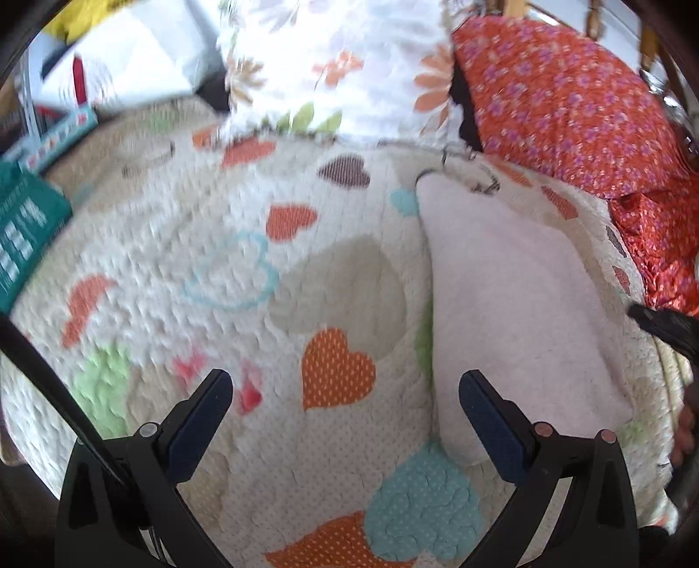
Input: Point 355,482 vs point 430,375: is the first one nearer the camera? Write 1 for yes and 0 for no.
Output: 1
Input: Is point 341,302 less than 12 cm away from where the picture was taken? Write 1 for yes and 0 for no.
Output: 0
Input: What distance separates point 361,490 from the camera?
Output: approximately 13.6 cm
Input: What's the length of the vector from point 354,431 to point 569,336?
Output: approximately 17.8 cm
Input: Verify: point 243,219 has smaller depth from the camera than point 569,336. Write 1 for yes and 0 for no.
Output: 0
